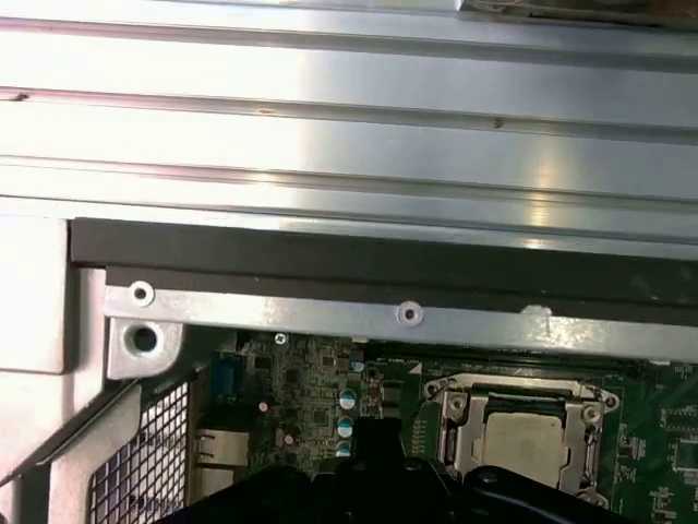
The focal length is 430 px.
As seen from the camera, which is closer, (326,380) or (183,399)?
(183,399)

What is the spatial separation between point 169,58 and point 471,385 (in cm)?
25.0

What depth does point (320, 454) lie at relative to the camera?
0.763 ft

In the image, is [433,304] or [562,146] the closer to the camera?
[433,304]

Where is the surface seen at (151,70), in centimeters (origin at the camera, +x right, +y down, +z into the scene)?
(-11.3, -11.4, 24.9)

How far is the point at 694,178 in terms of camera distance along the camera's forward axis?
0.249 m

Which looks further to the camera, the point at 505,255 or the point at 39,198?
the point at 39,198

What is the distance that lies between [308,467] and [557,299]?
0.641 feet

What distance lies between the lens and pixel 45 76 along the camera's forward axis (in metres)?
0.250

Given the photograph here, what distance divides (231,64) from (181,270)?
208mm

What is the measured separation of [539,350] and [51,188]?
28.0 centimetres

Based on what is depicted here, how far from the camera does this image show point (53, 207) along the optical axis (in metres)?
0.254

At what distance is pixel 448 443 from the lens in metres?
0.226

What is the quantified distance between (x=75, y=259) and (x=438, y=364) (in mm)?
186

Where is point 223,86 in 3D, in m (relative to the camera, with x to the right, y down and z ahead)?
(-0.071, -0.104, 0.249)

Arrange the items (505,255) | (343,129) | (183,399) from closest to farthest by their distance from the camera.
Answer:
(505,255), (183,399), (343,129)

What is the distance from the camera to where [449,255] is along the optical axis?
7.7 centimetres

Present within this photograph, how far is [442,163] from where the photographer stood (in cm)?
25.2

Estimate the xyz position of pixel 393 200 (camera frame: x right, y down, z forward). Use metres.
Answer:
(0.027, -0.039, 0.255)

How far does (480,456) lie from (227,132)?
8.92 inches

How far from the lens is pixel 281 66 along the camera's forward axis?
0.248 m

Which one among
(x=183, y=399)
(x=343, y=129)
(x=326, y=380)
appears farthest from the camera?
(x=343, y=129)

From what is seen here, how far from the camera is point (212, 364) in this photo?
21.9 cm
